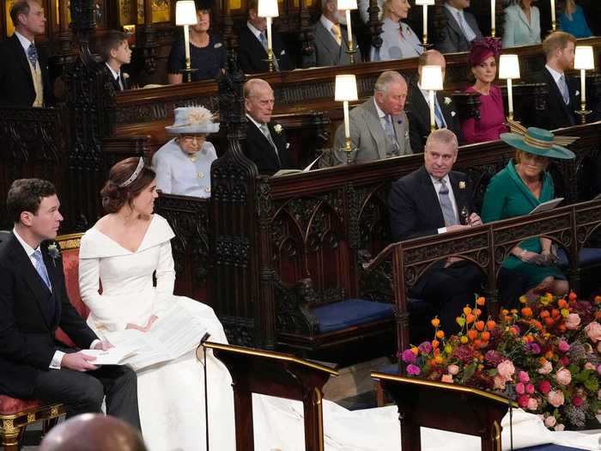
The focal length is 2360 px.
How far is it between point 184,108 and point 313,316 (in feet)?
8.77

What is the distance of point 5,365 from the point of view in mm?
9625

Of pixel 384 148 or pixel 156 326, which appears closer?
pixel 156 326

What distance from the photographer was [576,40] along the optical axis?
2211 centimetres

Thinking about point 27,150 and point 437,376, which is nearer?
point 437,376

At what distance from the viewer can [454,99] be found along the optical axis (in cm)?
1803

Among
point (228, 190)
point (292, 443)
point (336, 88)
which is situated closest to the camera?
point (292, 443)

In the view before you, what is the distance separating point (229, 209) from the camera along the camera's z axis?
12977 mm

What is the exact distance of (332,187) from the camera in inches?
532

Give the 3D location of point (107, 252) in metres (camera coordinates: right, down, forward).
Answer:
(-0.89, 0.12, 10.91)

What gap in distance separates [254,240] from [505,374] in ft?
7.12

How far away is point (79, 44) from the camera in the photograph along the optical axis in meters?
15.3

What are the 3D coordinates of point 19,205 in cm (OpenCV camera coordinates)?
(-117, -8, 980)

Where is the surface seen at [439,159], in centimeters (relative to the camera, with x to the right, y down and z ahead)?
(79, -38, 1342)

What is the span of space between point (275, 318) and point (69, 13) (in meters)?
9.00

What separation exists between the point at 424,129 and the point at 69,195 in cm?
270

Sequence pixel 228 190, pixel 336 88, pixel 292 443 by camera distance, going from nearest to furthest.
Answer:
pixel 292 443
pixel 228 190
pixel 336 88

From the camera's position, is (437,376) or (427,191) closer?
(437,376)

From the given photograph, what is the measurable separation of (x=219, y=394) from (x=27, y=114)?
5.67 meters

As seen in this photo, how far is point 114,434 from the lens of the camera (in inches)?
106

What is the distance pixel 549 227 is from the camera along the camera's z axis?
13789 millimetres

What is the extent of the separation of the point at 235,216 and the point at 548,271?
81.1 inches

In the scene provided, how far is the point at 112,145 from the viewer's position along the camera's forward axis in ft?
48.7
